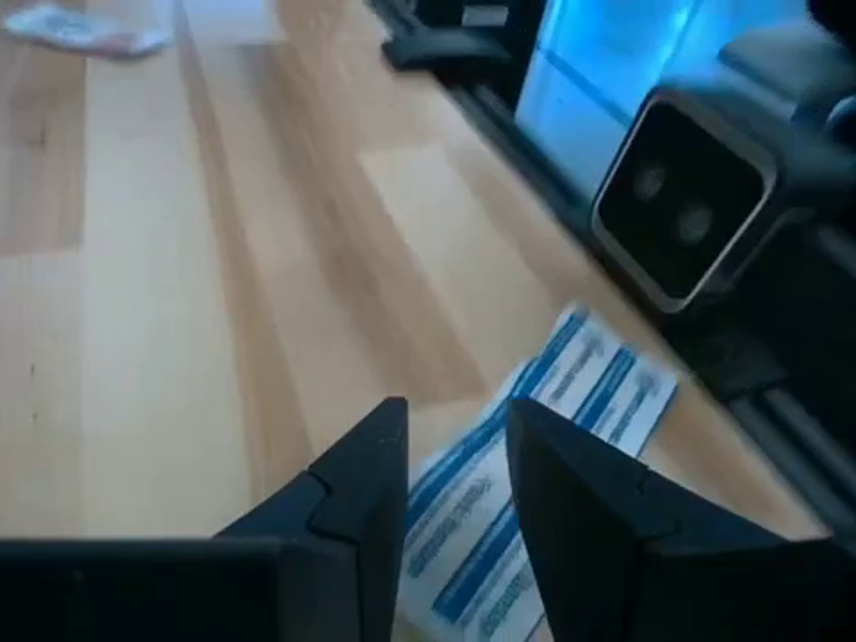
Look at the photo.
Q: How much left-right adjustment before the fingers are lined up with the small white packet near (54, 25)?
A: 0.168 m left.
Q: How far is the fingertip position from the blue-striped packet near (466, 596)?
A: 0.031 m.
Q: quick one: wrist camera frame, up or down for the fingers to point at the small white packet near (54, 25)
A: Up.
Q: Moving forward 0.1 m along where it's aimed, does the hand stay short of the small white packet near (54, 25)? Reply YES or NO.
A: YES.
